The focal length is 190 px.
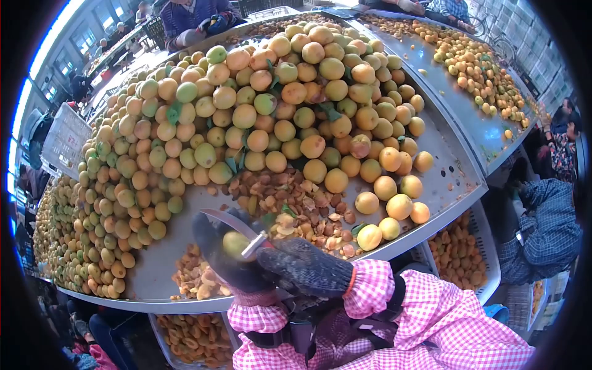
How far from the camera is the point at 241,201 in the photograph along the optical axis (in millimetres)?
388

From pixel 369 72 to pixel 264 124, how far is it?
25.2 centimetres

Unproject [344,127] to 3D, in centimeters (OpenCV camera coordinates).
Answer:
(9.2, -11.1, 36.6)

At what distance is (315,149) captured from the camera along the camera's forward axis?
0.370m

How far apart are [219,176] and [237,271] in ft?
0.804

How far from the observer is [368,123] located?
0.368m

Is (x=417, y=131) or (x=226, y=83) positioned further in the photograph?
(x=417, y=131)

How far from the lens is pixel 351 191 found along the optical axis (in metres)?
0.395

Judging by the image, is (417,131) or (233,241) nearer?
(233,241)

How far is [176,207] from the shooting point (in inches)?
15.15

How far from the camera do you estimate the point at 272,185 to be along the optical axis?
1.288 feet

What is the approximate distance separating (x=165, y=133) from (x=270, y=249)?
34.1cm

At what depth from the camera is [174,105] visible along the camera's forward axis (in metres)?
0.315

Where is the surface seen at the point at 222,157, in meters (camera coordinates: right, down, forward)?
(-0.176, -0.056, 0.409)

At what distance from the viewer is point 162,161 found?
0.352 m

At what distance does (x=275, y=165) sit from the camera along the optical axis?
0.391 metres

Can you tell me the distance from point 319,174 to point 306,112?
131 millimetres

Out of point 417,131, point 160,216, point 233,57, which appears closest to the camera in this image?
point 233,57

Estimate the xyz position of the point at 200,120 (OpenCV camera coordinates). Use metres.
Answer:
(-0.253, -0.157, 0.418)

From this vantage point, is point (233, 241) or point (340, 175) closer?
point (233, 241)

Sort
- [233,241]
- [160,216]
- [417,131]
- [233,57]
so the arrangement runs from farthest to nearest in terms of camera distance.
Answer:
1. [417,131]
2. [160,216]
3. [233,57]
4. [233,241]

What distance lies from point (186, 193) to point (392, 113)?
1.780 feet

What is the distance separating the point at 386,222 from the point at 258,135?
0.303 m
